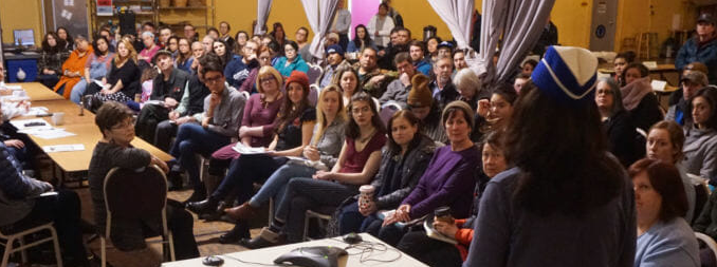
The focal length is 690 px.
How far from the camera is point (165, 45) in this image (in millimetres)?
10685

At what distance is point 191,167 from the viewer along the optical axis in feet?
18.8

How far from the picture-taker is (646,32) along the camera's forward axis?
56.1 ft

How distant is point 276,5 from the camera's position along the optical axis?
50.3 ft

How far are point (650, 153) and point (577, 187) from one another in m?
2.32

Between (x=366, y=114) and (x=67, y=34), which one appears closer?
(x=366, y=114)

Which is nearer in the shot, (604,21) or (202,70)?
(202,70)

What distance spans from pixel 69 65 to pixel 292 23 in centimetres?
644

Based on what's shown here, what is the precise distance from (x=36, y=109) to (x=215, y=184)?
78.5 inches

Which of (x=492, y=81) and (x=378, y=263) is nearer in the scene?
(x=378, y=263)

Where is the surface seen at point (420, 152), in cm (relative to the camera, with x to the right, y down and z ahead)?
(34, 11, 388)

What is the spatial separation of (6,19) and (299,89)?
1029cm

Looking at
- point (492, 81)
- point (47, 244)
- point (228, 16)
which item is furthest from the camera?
point (228, 16)

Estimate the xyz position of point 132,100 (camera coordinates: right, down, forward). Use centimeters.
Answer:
(-248, -36, 754)

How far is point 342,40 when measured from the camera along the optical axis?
12.3 m

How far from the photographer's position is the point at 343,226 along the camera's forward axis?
3.99 metres

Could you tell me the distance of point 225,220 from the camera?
5.24m

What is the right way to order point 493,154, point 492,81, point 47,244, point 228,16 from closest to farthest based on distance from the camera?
point 493,154 → point 47,244 → point 492,81 → point 228,16

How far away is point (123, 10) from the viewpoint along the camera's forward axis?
43.6 feet

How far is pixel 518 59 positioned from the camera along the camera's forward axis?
550 cm

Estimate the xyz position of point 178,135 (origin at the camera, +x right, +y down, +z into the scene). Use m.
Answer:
(-1.59, 0.02, 6.07)

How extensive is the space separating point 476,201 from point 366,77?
3.74 metres

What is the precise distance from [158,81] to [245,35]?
13.8ft
